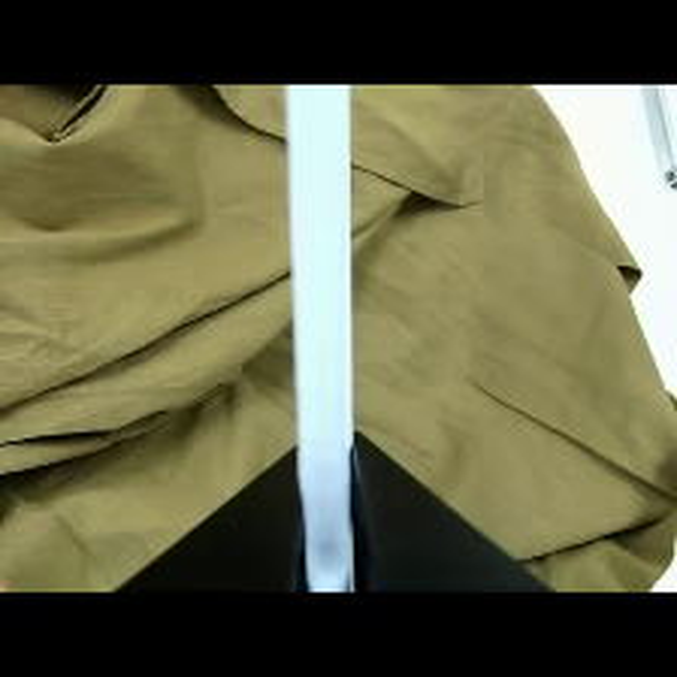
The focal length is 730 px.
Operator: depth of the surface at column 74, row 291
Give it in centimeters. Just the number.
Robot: 28.2
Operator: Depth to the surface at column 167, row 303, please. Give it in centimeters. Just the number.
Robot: 28.9
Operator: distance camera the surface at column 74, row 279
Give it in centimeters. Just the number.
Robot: 28.6
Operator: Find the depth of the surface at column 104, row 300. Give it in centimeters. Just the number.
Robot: 28.3
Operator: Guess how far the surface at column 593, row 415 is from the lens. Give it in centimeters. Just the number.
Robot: 33.9
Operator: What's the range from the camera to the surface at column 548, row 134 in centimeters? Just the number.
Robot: 37.3
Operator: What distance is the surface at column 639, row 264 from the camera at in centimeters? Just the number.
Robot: 36.1
